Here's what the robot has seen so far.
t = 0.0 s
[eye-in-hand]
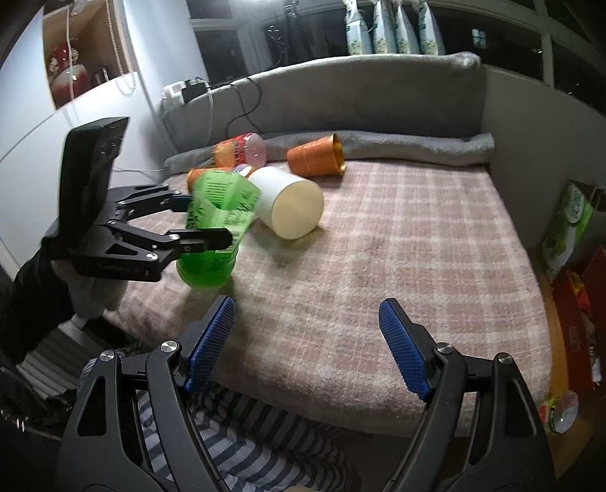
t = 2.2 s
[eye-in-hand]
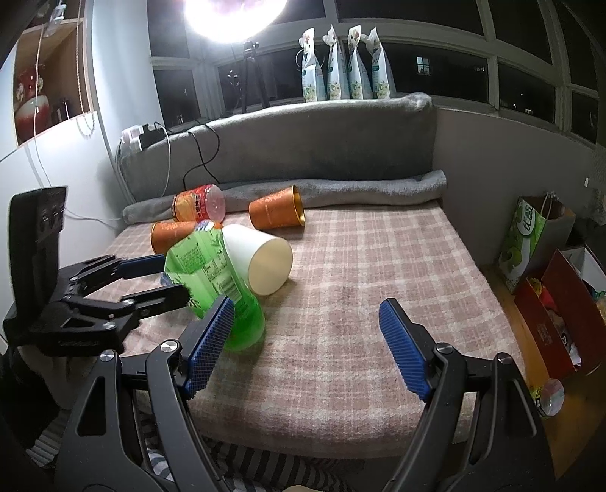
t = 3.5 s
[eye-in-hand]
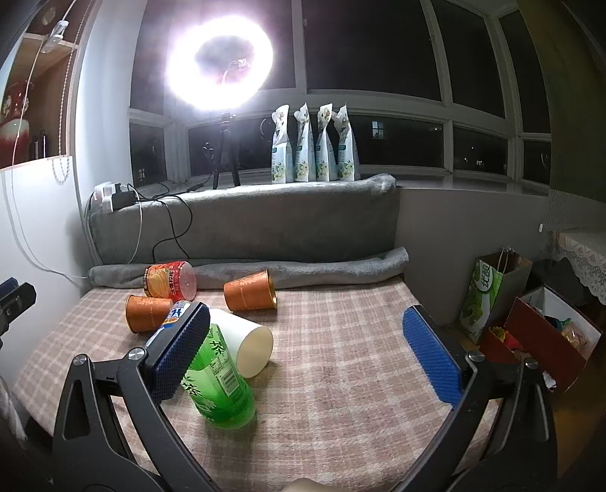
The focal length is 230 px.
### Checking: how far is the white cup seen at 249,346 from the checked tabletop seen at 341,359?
about 12.3 cm

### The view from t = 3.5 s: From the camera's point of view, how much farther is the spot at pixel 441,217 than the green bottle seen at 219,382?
about 32.4 cm

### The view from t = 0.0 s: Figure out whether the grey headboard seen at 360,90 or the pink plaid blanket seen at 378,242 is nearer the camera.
the pink plaid blanket

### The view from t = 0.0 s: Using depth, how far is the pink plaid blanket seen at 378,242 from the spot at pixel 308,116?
about 32.4 cm

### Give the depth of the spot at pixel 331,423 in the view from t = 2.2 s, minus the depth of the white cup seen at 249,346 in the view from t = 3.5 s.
-9.9 cm

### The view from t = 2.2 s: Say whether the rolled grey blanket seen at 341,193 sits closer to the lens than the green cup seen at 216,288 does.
no

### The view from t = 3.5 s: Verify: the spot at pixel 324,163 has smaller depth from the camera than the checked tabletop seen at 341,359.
no

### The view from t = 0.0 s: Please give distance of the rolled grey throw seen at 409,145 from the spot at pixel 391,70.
about 14.4 cm

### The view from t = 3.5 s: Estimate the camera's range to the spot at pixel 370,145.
about 115.2 cm

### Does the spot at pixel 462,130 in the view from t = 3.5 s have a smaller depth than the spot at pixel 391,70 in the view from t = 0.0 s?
no

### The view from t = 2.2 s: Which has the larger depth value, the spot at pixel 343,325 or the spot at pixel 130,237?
the spot at pixel 130,237

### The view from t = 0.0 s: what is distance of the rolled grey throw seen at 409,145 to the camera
about 34.0 cm

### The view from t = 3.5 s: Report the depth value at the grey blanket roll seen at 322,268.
about 44.6 cm

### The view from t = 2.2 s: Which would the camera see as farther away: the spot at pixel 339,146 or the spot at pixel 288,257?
the spot at pixel 339,146

